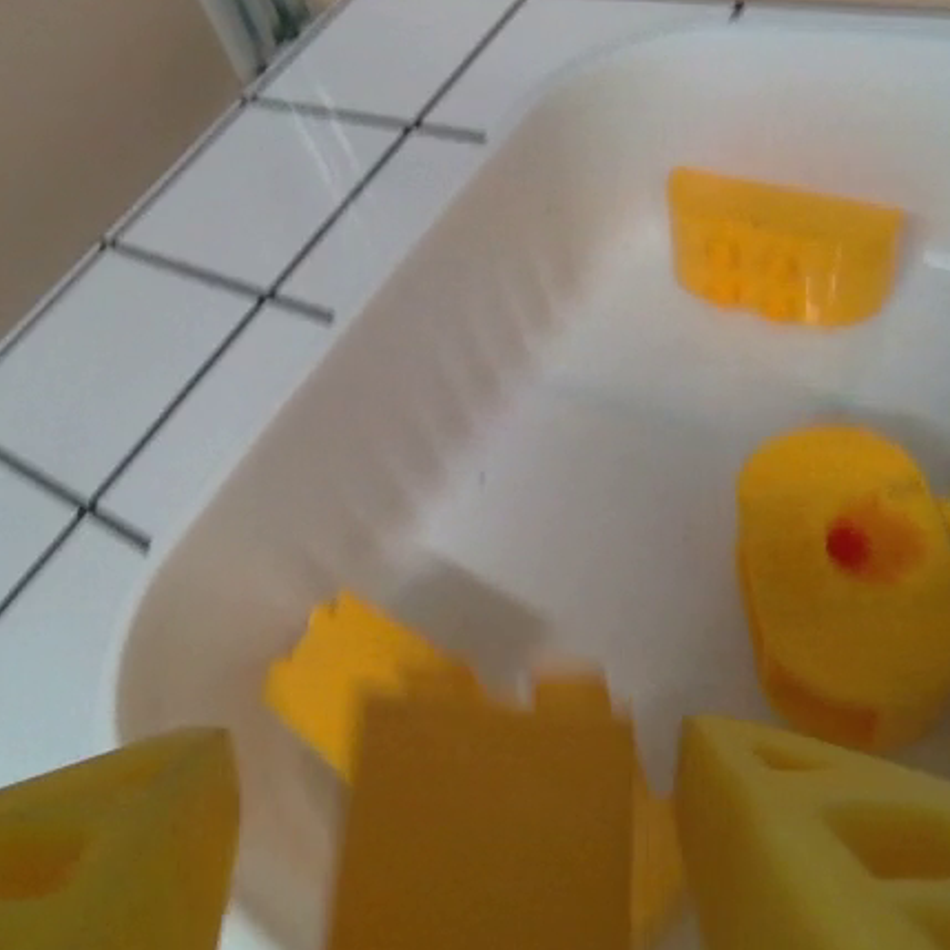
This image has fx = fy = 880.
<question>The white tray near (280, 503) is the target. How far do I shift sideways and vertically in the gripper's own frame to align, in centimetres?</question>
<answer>Left 3.8 centimetres, down 3.2 centimetres.</answer>
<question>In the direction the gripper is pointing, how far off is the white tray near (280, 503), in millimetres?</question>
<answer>Approx. 110 millimetres.</answer>
